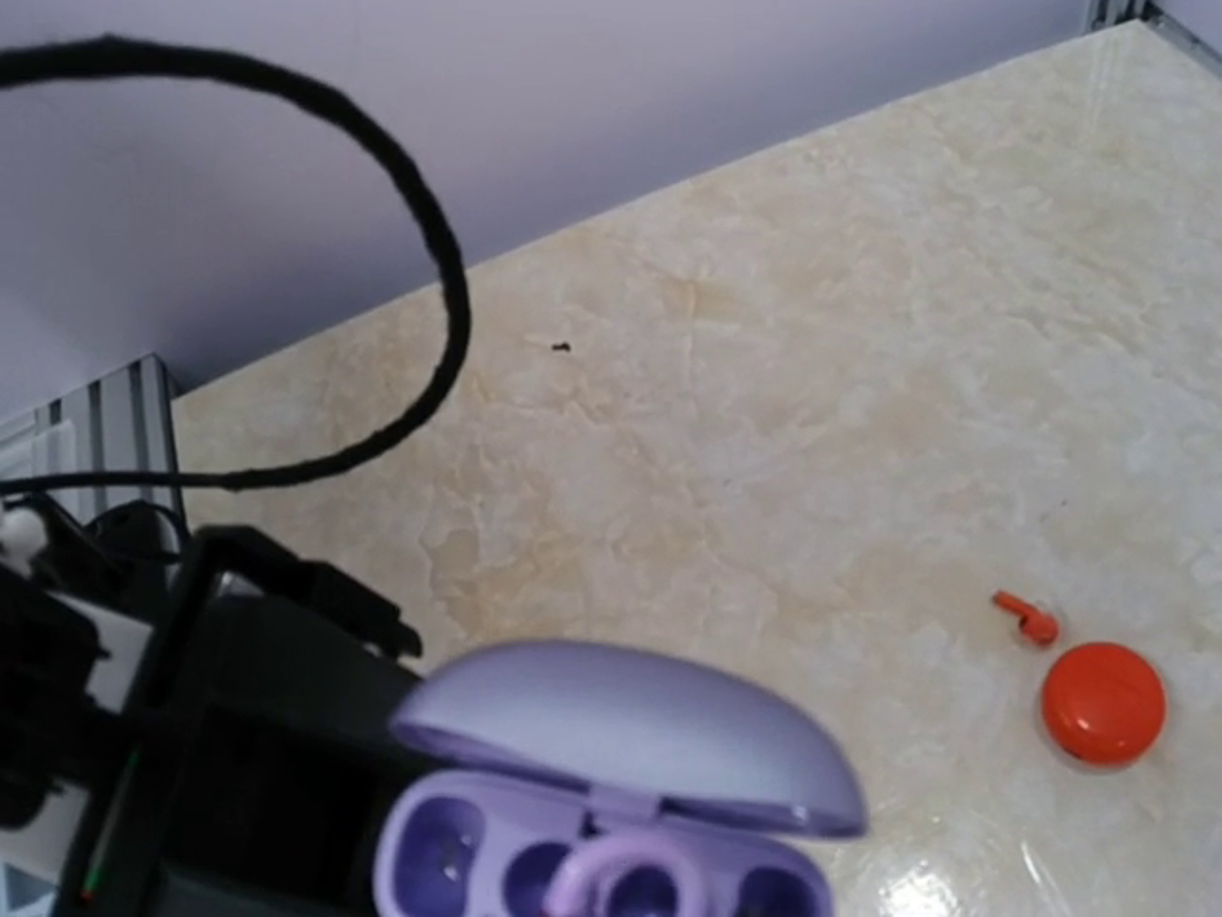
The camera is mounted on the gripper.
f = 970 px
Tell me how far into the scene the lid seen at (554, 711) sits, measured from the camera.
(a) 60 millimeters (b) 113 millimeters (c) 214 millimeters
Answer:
(b) 113 millimeters
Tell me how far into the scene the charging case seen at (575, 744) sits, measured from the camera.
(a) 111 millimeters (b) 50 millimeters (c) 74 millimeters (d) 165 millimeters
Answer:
(a) 111 millimeters
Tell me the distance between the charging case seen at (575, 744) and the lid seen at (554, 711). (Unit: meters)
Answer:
0.005 meters
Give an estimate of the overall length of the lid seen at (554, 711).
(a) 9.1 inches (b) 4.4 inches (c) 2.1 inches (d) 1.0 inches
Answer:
(c) 2.1 inches
